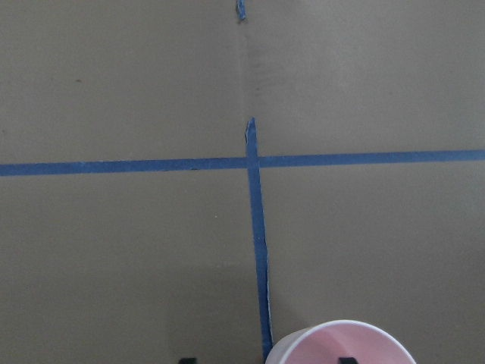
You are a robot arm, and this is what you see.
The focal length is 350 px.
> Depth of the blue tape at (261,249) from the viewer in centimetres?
~26.8 cm
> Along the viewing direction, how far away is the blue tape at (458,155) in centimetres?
~30.8 cm
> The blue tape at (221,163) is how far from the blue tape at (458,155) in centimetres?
~20.8 cm
